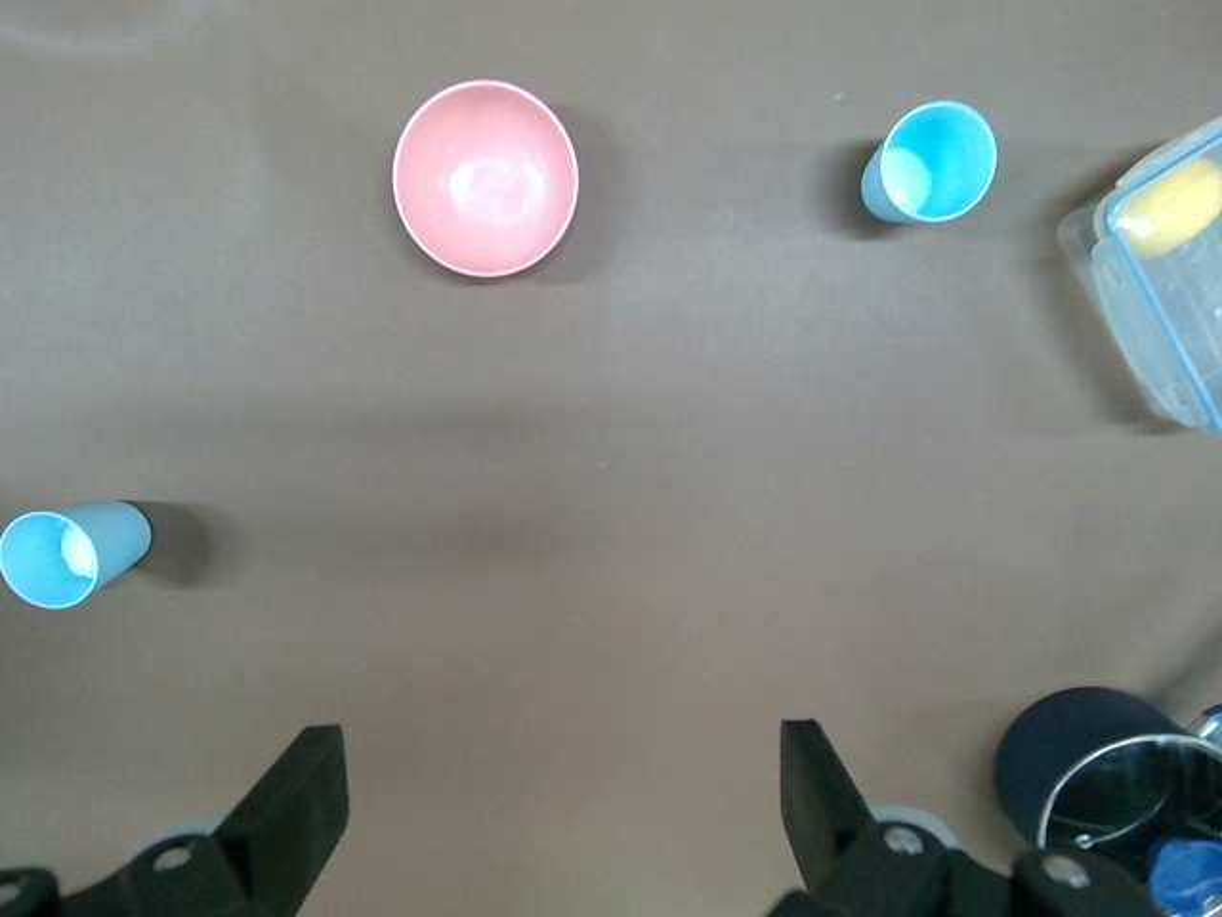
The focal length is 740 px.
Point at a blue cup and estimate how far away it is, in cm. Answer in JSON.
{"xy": [62, 553], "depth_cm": 59.5}
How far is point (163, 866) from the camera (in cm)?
10.0
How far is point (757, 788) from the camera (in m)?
0.670
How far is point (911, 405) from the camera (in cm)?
60.0
